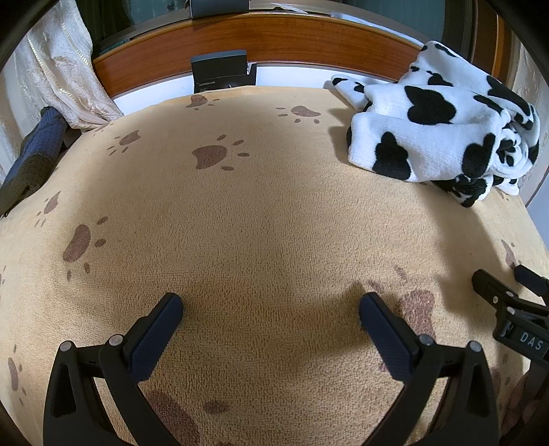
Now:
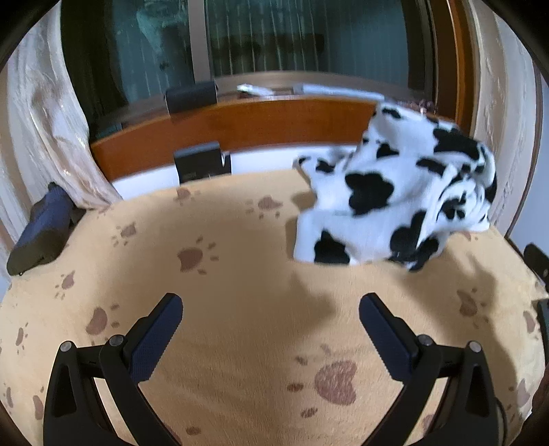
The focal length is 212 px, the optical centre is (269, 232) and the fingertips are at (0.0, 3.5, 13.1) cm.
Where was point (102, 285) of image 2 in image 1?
[90, 199]
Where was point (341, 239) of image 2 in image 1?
[408, 144]
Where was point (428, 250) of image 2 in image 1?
[480, 188]
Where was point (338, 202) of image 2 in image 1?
[396, 111]
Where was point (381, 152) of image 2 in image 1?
[432, 81]
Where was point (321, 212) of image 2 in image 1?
[380, 115]
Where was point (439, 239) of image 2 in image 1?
[487, 182]
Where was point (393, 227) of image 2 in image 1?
[466, 142]
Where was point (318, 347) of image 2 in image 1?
[392, 270]
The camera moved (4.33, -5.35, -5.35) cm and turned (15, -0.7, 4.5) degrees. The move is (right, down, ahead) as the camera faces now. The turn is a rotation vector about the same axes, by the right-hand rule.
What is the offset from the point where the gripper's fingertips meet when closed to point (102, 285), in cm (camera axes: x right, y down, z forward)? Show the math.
Match in image 1: (90, 199)
Lens distortion: too large to triangulate
Estimated depth ≈ 23.1 cm
Right of the camera ≈ -24.5 cm
Down from the camera ≈ 7.8 cm
From the fingertips = (right, down, depth) - fingertips = (-24.5, 7.8, 23.1) - (0.0, 3.5, 13.1) = (-24.5, 4.3, 10.0) cm
Would the fingertips close on that exact spot? no
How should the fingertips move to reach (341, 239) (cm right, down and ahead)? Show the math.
Match in image 1: (408, 144)
Lens distortion: too large to triangulate
Estimated depth ≈ 21.4 cm
Right of the camera ≈ 7.6 cm
Down from the camera ≈ 0.7 cm
From the fingertips = (right, down, depth) - fingertips = (7.6, 0.7, 21.4) - (0.0, 3.5, 13.1) = (7.6, -2.8, 8.3) cm
Would the fingertips close on that exact spot? no
